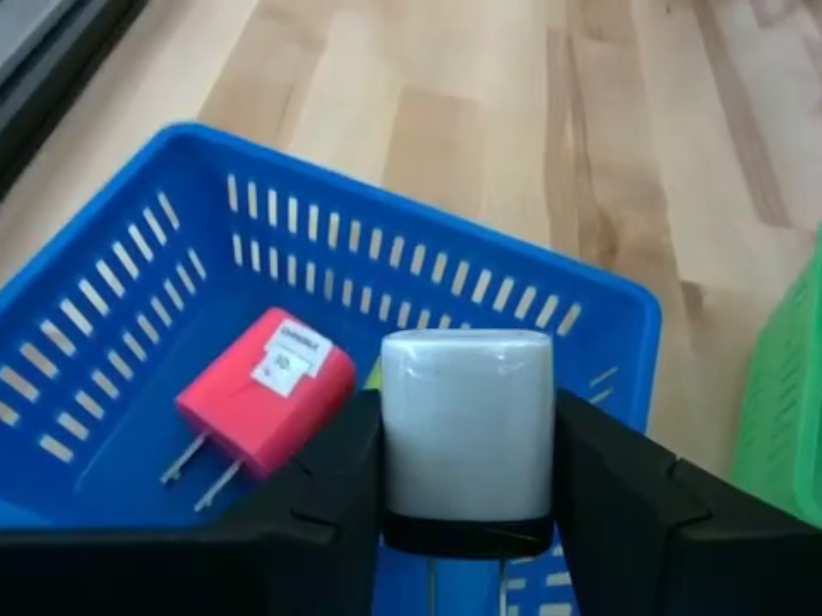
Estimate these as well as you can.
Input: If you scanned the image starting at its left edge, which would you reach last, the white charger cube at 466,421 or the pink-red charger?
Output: the white charger cube
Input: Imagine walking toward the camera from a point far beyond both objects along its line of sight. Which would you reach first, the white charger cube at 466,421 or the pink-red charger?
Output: the pink-red charger
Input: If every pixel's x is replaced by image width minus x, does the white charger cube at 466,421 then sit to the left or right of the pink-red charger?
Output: left
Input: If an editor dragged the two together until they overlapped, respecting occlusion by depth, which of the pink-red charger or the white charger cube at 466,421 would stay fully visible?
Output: the white charger cube
